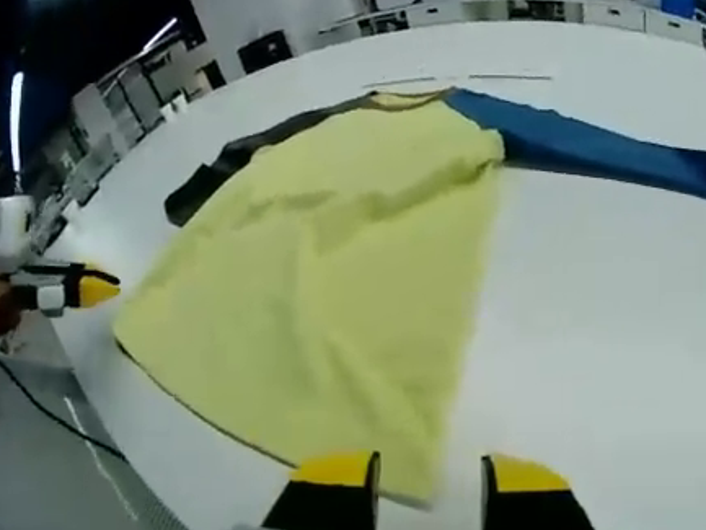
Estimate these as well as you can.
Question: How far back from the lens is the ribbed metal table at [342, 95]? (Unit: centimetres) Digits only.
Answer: no ribbed metal table in this image

Question: How long would a straight line from the spot at [183, 439] to the spot at [216, 108] be? (Unit: centimetres) Digits only.
Answer: 104.0

Question: Range to the spot at [705, 234]? (Unit: centimetres) Digits only.
Answer: 14.0

Question: I'd like to know the distance between the yellow garment at [338, 266] and the spot at [397, 144]. (Unit: centimetres) Digits only.
Answer: 15.8

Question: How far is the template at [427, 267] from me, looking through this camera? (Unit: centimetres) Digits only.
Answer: not visible

Question: Is there a white table in this image?
Answer: yes

